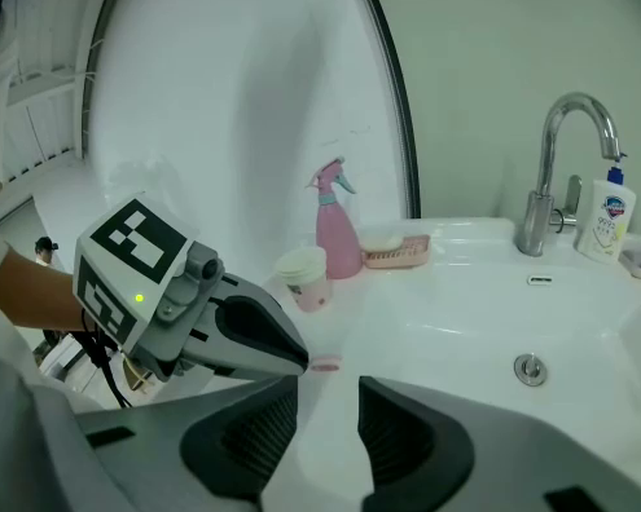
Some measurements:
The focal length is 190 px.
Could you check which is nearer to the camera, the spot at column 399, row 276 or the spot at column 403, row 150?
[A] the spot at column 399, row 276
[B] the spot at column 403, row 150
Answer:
A
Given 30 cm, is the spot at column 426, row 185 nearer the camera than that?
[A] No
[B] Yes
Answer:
A
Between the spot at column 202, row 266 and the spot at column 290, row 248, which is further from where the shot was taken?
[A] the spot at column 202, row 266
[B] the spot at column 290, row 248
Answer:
B
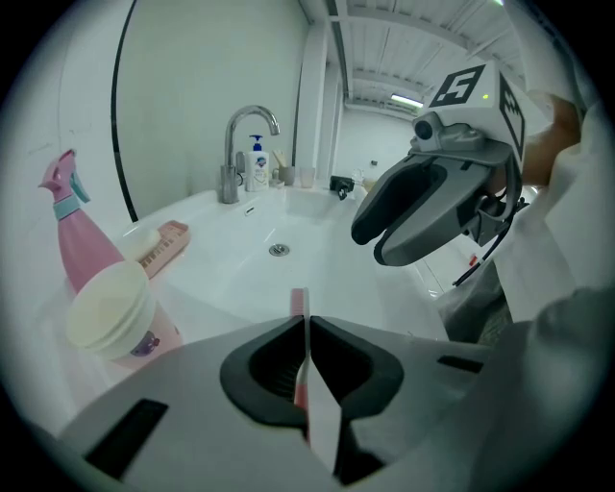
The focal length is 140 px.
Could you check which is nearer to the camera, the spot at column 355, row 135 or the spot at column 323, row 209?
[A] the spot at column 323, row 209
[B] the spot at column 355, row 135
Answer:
A
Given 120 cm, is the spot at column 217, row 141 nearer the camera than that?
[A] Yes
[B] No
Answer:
A
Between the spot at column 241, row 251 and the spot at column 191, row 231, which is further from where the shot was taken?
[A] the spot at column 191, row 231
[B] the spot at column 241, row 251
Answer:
B
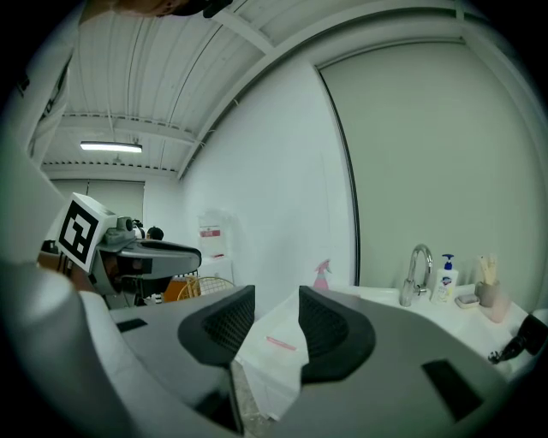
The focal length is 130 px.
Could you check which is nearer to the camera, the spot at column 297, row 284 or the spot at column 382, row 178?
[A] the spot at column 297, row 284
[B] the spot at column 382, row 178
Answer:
B
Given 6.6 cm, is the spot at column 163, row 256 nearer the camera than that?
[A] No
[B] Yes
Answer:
A
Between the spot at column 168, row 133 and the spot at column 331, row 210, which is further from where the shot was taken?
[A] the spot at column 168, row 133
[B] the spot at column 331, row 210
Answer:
A
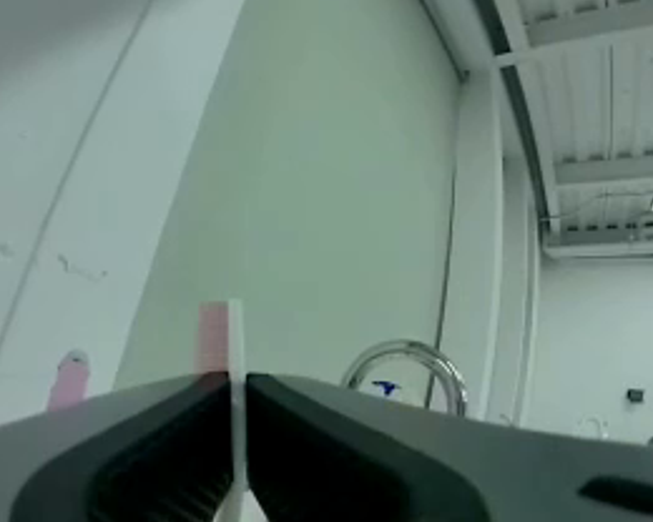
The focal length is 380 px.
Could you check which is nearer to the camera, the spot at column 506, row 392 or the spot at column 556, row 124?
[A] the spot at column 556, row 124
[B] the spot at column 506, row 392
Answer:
B
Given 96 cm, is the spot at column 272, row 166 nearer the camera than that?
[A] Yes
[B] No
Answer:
A
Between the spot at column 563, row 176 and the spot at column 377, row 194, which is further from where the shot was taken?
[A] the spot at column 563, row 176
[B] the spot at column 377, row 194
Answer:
A
